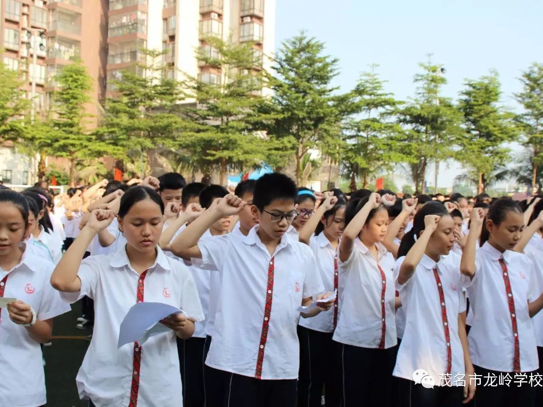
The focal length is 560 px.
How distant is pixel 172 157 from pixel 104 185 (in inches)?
794

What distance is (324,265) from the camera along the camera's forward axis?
4085 millimetres

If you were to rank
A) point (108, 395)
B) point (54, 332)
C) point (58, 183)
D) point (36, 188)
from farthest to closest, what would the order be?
point (58, 183) > point (54, 332) > point (36, 188) > point (108, 395)

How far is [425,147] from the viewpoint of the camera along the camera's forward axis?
945 inches

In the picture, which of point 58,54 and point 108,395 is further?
point 58,54

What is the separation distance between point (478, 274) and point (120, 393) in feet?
7.37

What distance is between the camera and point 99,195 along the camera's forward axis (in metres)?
5.92

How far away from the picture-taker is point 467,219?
21.6ft

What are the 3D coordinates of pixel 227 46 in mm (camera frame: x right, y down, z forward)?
(-1975, -6980, 24631)

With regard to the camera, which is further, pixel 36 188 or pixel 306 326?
pixel 36 188

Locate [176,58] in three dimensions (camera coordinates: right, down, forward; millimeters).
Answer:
(-5611, -8570, 32653)

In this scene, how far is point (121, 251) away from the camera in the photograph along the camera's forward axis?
2.39 m

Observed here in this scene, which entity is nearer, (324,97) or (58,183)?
(324,97)

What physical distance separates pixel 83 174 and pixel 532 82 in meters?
21.1

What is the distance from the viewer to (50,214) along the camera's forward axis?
625 centimetres

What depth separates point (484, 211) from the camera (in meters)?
5.82

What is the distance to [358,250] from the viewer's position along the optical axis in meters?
3.58

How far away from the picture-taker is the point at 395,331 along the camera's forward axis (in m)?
3.56

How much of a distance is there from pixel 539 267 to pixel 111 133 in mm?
23272

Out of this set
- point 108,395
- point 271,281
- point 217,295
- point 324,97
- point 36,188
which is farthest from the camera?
point 324,97

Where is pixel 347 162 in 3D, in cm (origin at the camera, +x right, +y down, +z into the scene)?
(343, -183, 2508)

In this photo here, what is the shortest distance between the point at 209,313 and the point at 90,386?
1.33 m

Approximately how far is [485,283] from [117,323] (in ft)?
7.30
